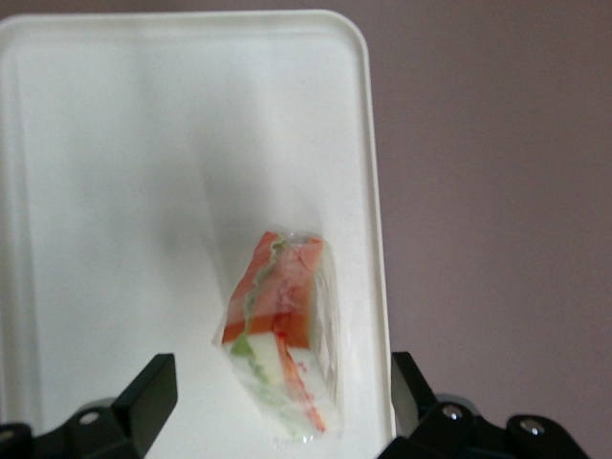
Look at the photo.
Prompt: Which of the spot at pixel (x=124, y=336) and the spot at pixel (x=295, y=319) is at the greater distance from the camera? Format: JSON
Response: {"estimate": "spot at pixel (x=124, y=336)"}

Prompt: Less than 460 mm from the camera: is that where the spot at pixel (x=176, y=444) is? Format: JSON
Response: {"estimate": true}

Prompt: Are the camera and the spot at pixel (x=498, y=185) separated by more than 200 mm? Format: JSON
Response: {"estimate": true}

Prompt: How much distance separates the camera from the spot at pixel (x=196, y=217), in millimeters? Format: JSON
Response: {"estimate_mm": 267}

